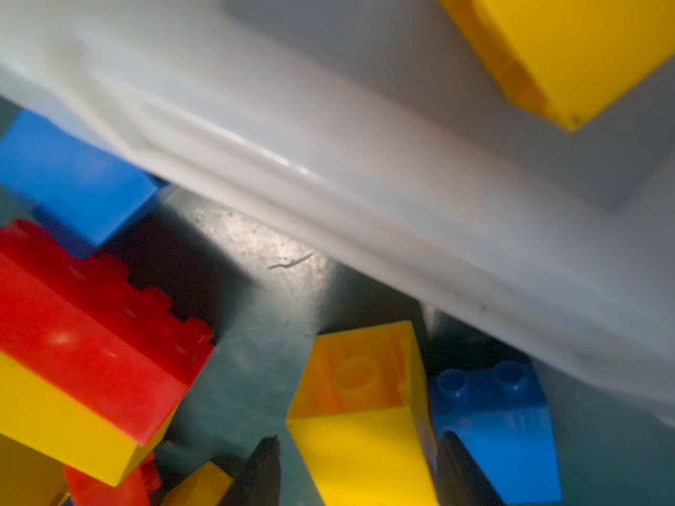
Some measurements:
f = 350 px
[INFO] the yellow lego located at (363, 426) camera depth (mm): 86
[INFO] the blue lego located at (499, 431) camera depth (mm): 98
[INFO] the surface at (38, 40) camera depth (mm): 45
